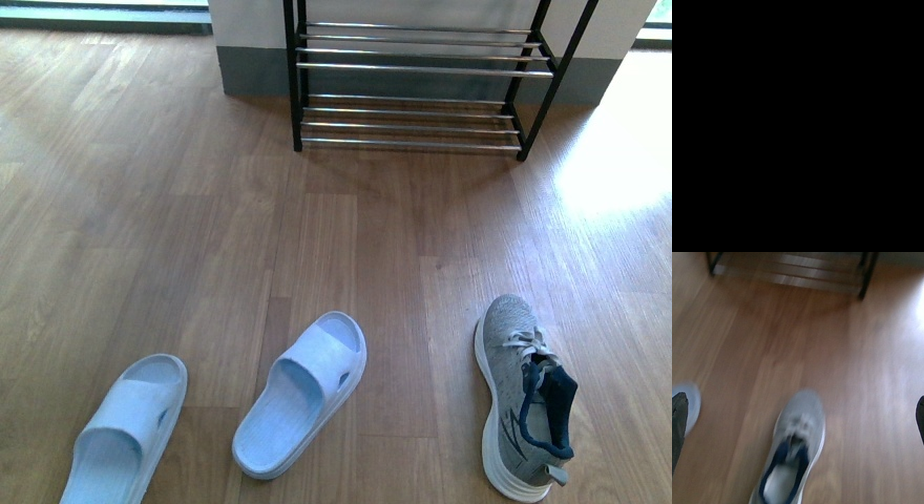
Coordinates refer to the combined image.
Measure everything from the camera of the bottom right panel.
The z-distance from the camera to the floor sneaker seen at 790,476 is 45 centimetres.
